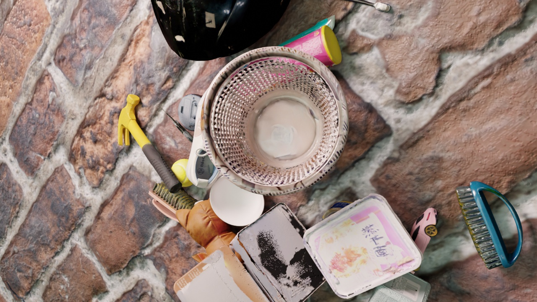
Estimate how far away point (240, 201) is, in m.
0.795
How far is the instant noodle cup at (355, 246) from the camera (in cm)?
66.5
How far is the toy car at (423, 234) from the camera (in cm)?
66.8
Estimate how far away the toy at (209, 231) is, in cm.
85.6
